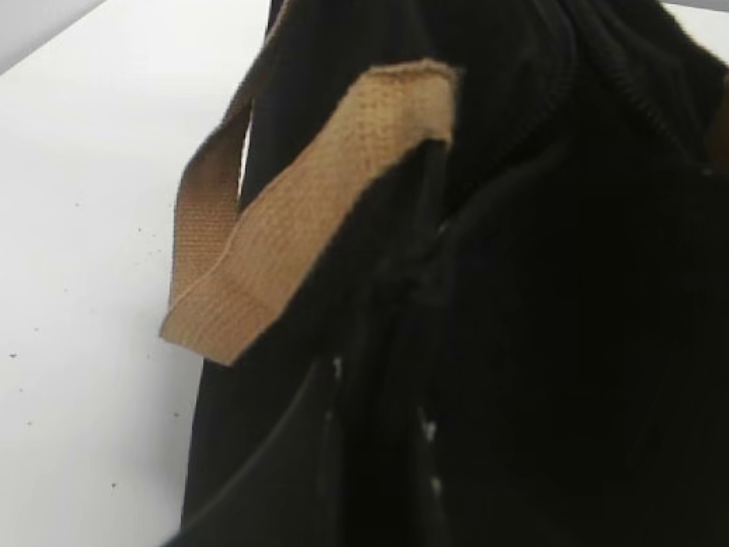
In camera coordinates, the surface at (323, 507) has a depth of 3.0 in.
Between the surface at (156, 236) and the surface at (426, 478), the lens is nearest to the surface at (426, 478).
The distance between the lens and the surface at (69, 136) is 15.9 in.
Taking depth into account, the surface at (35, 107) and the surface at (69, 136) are 1.6 in apart.
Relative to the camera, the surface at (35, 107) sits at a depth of 16.6 in.
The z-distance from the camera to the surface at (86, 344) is 11.8 in.
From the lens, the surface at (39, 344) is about 11.7 in away.
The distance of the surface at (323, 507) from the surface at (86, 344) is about 9.9 in.
